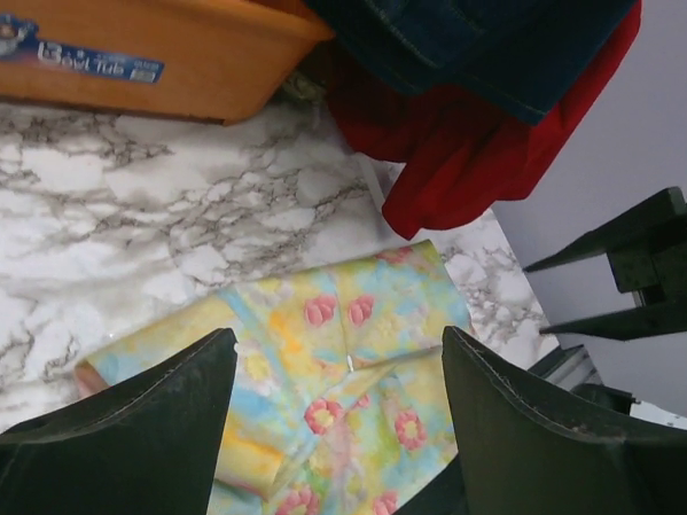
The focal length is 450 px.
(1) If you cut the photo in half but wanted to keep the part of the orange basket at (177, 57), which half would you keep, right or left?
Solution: left
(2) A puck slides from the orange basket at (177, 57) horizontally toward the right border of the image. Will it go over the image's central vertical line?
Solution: yes
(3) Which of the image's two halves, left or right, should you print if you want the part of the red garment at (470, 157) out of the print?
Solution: left
